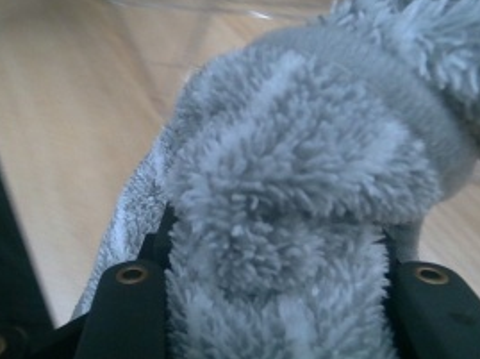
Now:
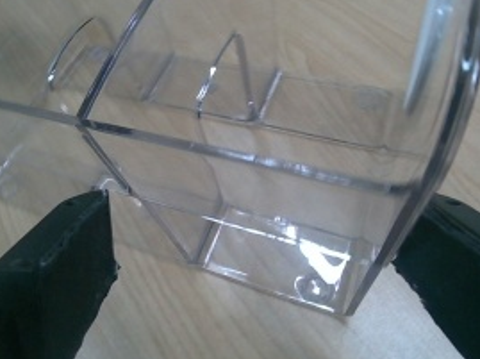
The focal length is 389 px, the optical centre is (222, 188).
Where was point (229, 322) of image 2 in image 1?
out of view
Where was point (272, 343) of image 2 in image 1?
out of view
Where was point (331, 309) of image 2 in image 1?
out of view
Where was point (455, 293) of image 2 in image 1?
on the gripper
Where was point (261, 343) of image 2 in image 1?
out of view
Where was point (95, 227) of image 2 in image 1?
on the gripper
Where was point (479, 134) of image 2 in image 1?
out of view
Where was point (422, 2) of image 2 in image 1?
out of view
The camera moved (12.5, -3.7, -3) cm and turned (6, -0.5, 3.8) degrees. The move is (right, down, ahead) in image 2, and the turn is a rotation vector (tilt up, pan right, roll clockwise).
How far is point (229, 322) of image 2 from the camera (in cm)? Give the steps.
In image 1: out of view, so can't triangulate
Depth ≈ 18.7 cm
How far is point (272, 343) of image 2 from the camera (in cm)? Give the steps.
In image 1: out of view, so can't triangulate
Depth ≈ 17.9 cm
